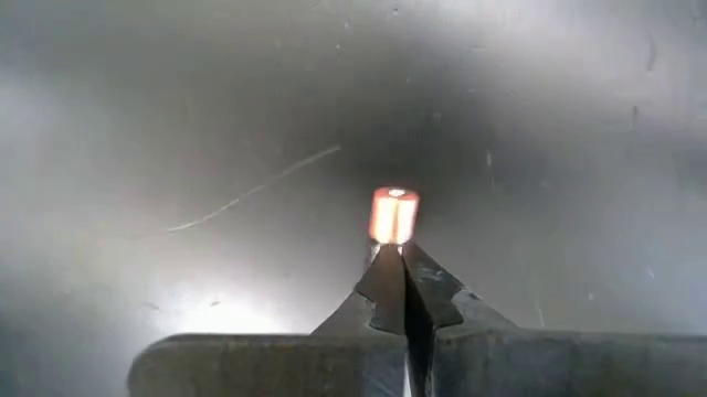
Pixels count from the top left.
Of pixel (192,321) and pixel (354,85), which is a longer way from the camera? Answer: pixel (192,321)
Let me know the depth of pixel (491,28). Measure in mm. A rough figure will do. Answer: 104 mm
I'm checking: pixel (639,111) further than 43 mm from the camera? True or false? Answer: true
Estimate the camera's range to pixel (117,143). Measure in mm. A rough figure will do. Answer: 135 mm
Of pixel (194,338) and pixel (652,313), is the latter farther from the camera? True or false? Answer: true
